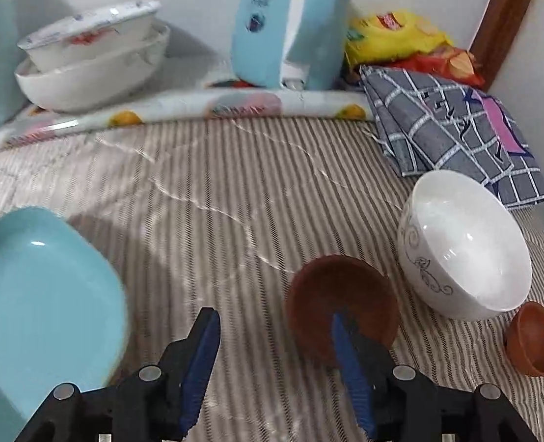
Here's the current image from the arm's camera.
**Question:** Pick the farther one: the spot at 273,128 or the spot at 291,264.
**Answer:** the spot at 273,128

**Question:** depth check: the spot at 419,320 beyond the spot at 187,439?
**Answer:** yes

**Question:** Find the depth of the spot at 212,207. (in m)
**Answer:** 0.235 metres

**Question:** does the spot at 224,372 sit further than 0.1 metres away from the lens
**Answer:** yes

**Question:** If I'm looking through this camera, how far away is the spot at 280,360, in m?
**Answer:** 0.171 metres

